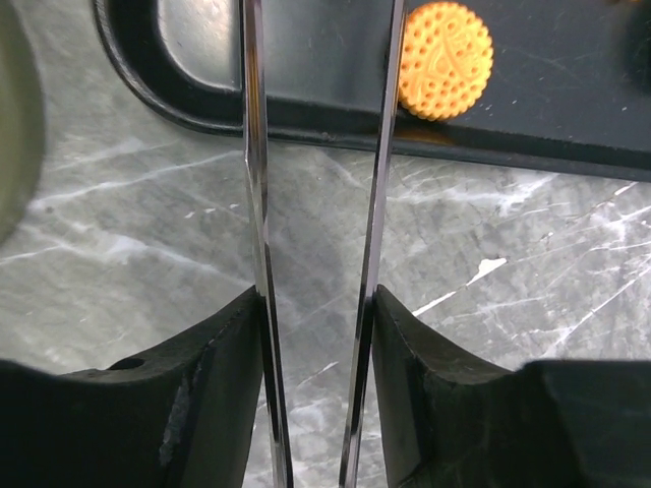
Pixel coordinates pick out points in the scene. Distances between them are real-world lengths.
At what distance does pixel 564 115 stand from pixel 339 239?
13.5cm

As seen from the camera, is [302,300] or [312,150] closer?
[312,150]

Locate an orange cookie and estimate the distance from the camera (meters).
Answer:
(445, 60), 0.170 meters

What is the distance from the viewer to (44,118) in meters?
0.15

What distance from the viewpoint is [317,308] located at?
20.9 centimetres

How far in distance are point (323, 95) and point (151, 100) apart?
7.1 cm

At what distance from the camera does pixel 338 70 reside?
171mm

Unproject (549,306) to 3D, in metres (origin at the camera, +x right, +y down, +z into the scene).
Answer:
(0.138, 0.041, 0.253)

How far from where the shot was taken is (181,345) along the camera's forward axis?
87mm

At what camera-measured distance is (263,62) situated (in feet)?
0.53

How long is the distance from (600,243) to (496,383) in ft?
0.84

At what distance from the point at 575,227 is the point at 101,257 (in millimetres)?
254

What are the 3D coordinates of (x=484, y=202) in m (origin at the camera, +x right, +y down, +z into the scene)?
(0.081, -0.021, 0.214)

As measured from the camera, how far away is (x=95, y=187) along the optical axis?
6.40 inches

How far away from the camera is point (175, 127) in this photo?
0.535 ft

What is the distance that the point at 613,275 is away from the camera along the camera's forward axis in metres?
0.26

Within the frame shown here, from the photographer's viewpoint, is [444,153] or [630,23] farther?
[630,23]

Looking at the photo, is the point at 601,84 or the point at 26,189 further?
the point at 601,84
